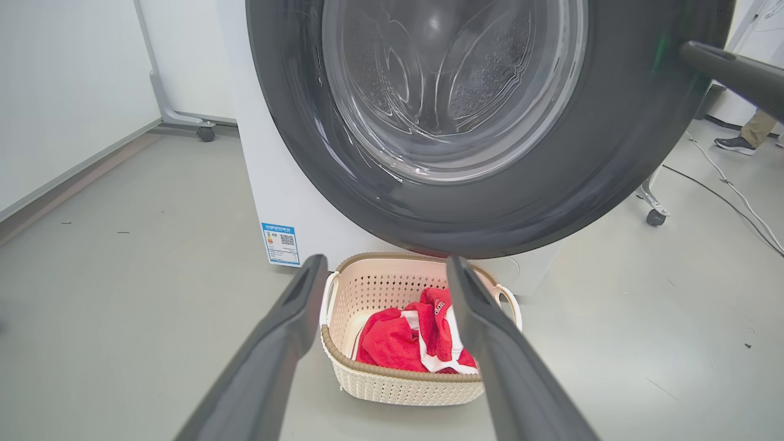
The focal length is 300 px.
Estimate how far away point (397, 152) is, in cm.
48.5
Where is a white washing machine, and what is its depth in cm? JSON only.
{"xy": [456, 123], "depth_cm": 46.5}
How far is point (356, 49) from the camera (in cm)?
42.7
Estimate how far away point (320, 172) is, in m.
0.481
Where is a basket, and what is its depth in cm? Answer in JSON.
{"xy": [380, 280], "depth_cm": 58.4}
